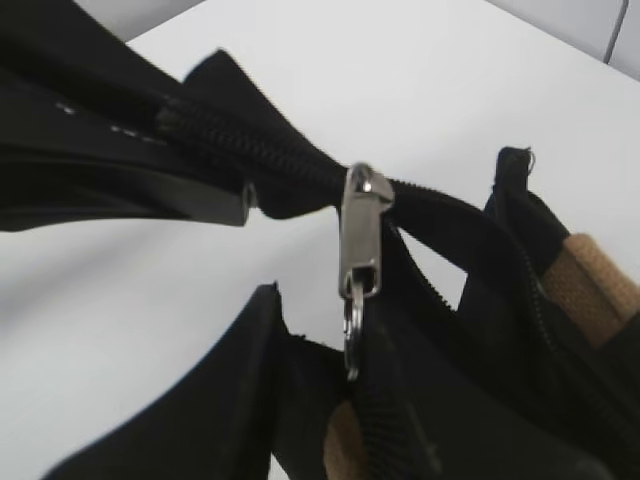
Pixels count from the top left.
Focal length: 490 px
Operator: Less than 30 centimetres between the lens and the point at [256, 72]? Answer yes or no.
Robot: no
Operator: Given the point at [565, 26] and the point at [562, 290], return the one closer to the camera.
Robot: It looks like the point at [562, 290] is nearer.
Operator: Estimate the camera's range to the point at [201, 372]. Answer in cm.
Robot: I'd estimate 8.1 centimetres.
